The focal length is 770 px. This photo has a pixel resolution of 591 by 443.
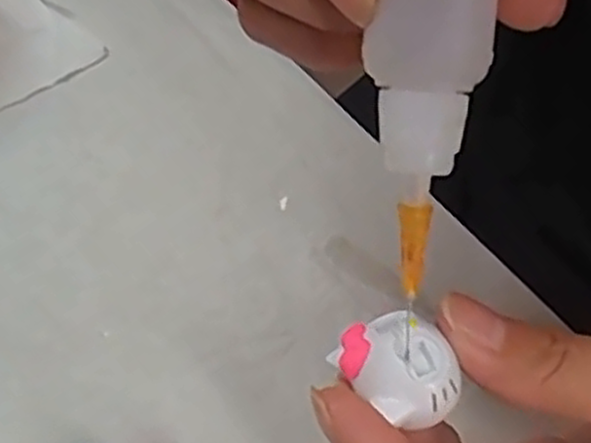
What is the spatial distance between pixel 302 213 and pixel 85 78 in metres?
0.095

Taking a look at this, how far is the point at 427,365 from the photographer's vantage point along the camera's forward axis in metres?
0.150

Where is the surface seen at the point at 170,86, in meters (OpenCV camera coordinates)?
(-0.043, -0.048, 0.283)

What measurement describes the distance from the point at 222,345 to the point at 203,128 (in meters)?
0.077

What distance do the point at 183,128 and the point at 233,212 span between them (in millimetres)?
36

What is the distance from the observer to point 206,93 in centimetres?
28.0

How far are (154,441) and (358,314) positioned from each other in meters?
0.073

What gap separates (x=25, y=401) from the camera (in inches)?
9.69

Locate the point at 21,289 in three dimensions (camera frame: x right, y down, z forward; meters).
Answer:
(-0.088, 0.023, 0.261)

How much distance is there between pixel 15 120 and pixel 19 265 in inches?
2.17

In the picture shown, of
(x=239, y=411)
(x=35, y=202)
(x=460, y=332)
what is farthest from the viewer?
(x=35, y=202)

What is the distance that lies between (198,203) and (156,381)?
6.0 cm

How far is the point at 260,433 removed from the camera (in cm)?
23.6

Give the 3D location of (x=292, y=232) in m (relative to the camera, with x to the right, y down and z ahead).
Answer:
(0.000, 0.004, 0.261)

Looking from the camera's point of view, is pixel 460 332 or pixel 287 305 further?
pixel 287 305

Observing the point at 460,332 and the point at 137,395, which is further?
the point at 137,395

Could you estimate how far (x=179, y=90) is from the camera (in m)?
0.282

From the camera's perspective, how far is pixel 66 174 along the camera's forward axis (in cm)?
27.4

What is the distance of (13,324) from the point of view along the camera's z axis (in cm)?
25.7

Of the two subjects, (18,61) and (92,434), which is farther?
(18,61)

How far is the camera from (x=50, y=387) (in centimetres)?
24.7

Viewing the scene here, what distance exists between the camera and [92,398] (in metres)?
0.244

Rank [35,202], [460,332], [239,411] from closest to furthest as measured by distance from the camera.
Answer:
[460,332]
[239,411]
[35,202]
